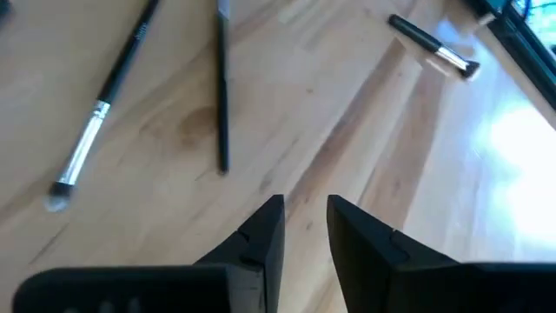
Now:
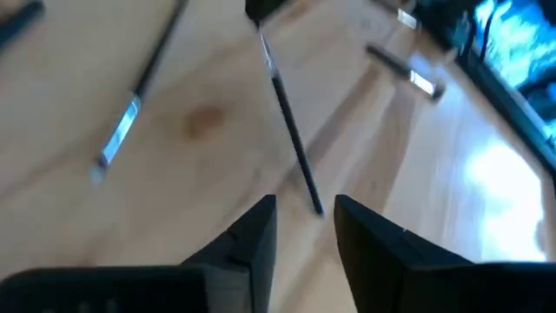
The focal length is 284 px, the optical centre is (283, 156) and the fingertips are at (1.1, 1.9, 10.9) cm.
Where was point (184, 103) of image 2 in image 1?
[178, 108]
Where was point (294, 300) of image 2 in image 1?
out of view
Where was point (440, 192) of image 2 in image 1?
[470, 186]
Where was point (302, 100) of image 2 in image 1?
[319, 90]
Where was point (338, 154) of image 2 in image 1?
[358, 150]
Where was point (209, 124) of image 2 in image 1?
[208, 131]
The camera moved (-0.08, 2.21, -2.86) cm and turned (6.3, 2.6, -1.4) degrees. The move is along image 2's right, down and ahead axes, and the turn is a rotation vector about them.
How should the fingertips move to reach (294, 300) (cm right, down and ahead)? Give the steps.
Same point in image 1: out of view, so can't triangulate
Depth by eye ≈ 17.1 cm
Right of the camera = (x - centre x) × depth / focal length = (294 - 283) × 17.1 / 284 = 0.7 cm
Down from the camera = (y - centre y) × depth / focal length = (300 - 156) × 17.1 / 284 = 8.7 cm
From the fingertips = (right, down, depth) - fingertips = (0.7, 8.7, 17.1) - (1.1, 1.9, 10.9) = (-0.4, 6.8, 6.2) cm
Between the fingers? no
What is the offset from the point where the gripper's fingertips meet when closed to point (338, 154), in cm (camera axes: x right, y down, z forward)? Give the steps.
Same point in image 1: (358, 150)
Lens distortion: small
Without the rotation = (358, 150) rotated by (-6.3, -2.6, 1.4) degrees = (344, 183)
Disparity in y = 183 - 154 = 29 px
Pixels from centre = 183 - 156 = 27 px
Depth = (focal length × move down - pixels from centre × move ahead) / disparity = (284 × 2.21 - 27 × (-2.86)) / 29 = (627.64 - (-77.22)) / 29 = 704.86 / 29 = 24.3 cm
Right of the camera = (x - centre x) × depth / focal length = (338 - 283) × 24.3 / 284 = 4.7 cm
Down from the camera = (y - centre y) × depth / focal length = (154 - 156) × 24.3 / 284 = -0.2 cm
From the fingertips = (right, down, depth) - fingertips = (4.7, -0.2, 24.3) - (1.1, 1.9, 10.9) = (3.6, -2.1, 13.4) cm
Between the fingers? no
